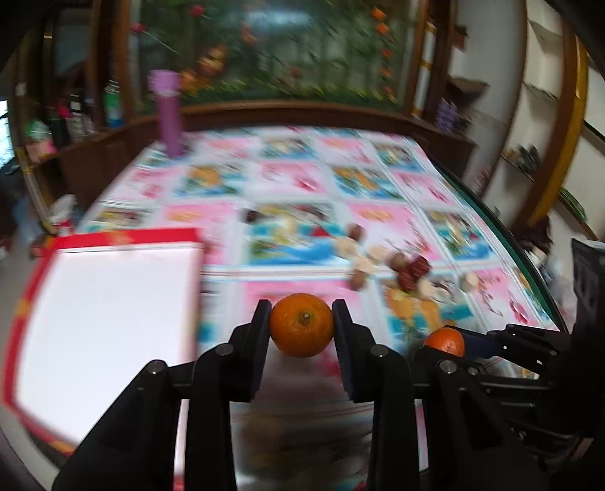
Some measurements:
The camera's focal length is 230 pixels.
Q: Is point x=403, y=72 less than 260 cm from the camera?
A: yes
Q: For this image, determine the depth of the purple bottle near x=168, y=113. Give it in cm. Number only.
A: 39.8
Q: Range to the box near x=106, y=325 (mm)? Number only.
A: 170
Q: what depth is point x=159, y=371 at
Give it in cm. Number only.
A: 6.0
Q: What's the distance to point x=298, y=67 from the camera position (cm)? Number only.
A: 104.2
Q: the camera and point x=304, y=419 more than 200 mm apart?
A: no
